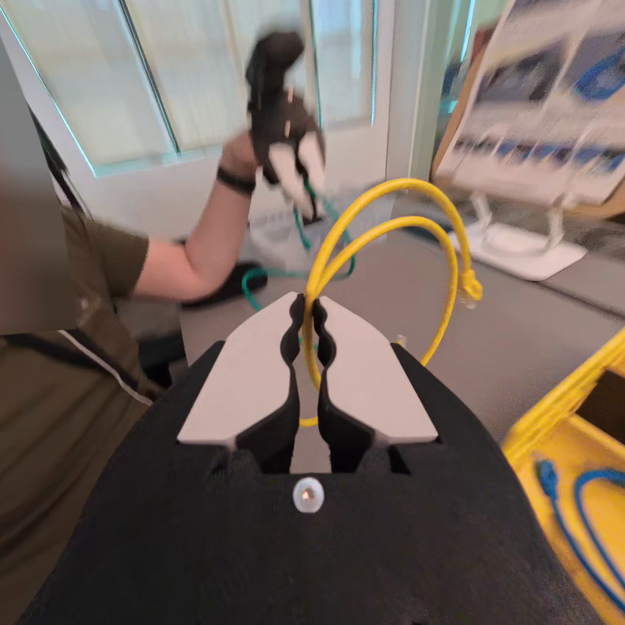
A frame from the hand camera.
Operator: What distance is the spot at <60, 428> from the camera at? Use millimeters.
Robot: 268
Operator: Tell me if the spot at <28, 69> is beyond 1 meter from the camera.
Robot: yep
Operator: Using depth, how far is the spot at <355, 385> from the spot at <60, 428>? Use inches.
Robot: 13.5
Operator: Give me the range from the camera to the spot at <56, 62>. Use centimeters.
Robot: 186.2
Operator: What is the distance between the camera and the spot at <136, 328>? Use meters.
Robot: 1.728
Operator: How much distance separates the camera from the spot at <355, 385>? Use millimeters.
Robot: 78
